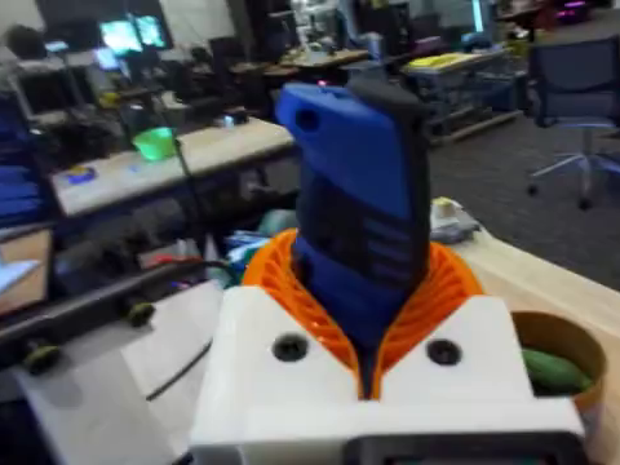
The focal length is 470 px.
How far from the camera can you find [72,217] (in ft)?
5.373

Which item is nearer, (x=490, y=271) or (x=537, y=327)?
(x=537, y=327)

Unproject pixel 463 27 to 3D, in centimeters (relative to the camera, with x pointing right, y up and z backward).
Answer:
(148.5, 199.2, -444.2)

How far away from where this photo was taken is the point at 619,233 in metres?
2.204

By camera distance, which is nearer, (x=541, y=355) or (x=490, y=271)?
(x=541, y=355)

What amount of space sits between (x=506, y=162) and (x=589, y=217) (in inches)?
42.58

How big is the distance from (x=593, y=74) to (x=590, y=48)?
123mm

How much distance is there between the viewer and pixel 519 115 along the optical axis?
14.291 ft

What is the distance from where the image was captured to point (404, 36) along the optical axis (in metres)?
4.267

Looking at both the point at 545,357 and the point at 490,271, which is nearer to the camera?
the point at 545,357

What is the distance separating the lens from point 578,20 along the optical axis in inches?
172.91

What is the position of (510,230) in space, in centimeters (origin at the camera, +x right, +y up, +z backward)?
(107.0, 1.0, -243.2)

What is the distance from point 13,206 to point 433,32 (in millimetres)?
4205

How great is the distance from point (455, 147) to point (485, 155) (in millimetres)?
375

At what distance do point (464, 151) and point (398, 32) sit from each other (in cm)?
133.5

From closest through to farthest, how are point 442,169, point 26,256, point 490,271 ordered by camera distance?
point 490,271 → point 26,256 → point 442,169

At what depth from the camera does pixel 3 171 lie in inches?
43.29

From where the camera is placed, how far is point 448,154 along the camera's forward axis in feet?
12.458

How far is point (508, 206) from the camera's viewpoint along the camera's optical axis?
2.717m

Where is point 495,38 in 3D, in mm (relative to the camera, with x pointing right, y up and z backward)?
(1742, 1833, -4277)

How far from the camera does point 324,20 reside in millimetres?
4404

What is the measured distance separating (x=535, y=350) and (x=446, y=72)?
374.1cm

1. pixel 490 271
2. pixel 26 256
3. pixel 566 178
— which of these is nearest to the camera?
pixel 490 271
